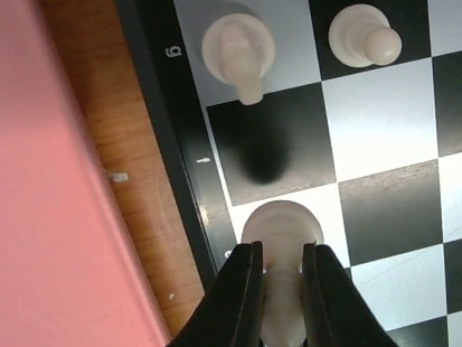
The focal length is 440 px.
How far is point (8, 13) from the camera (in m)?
0.11
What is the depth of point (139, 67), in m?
0.11
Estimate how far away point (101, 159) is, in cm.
13.3
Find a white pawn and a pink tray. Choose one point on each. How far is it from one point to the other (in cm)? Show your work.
White pawn: pixel (364, 40), depth ≈ 10.1 cm
Pink tray: pixel (37, 290), depth ≈ 14.2 cm
Offset across the image ≈ 12.4 cm
Depth offset = 14.2 − 10.1 = 4.1 cm
Distance = √(offset across the image² + depth offset²) = √(12.4² + 4.1²) = 13.1 cm
